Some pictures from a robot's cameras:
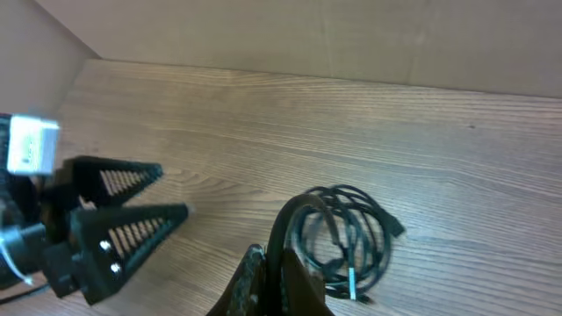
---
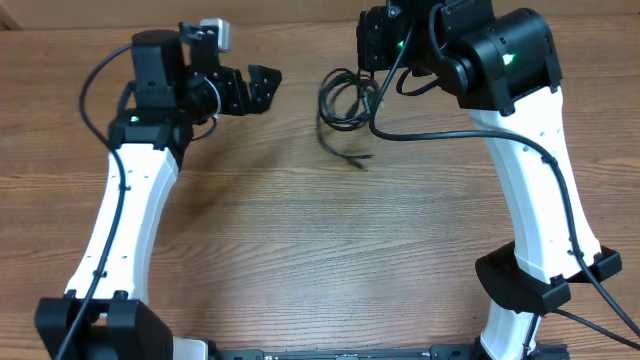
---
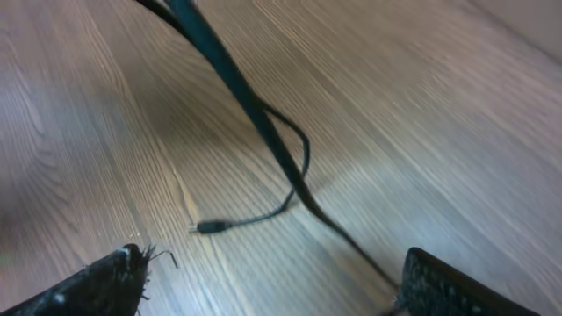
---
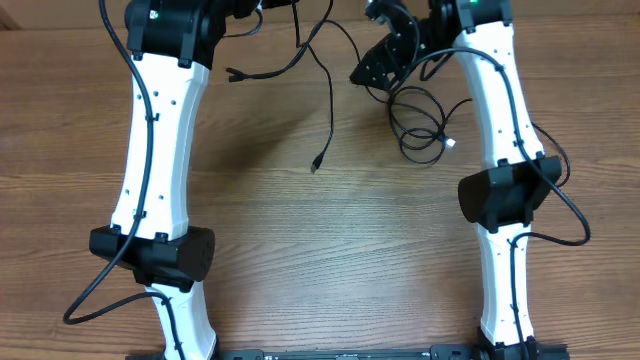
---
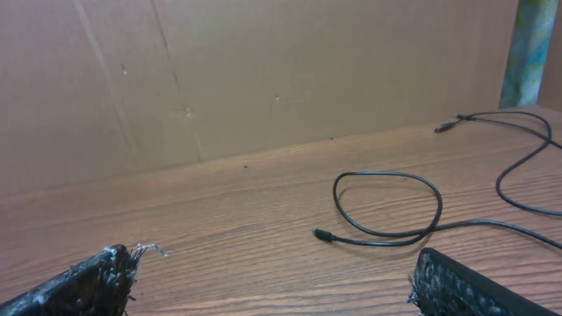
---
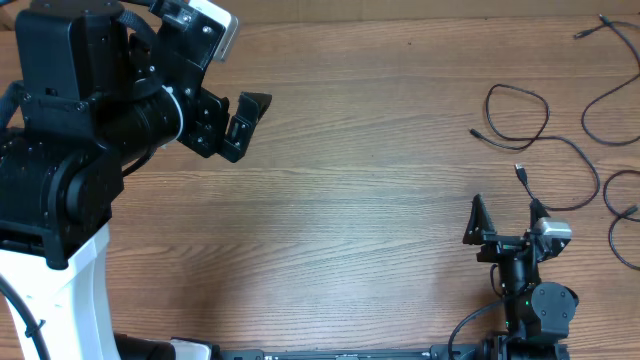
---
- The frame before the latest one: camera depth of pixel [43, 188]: 0.674 m
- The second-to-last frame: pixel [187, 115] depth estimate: 0.609 m
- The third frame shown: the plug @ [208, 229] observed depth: 0.330 m
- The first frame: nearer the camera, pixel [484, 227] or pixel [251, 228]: pixel [484, 227]
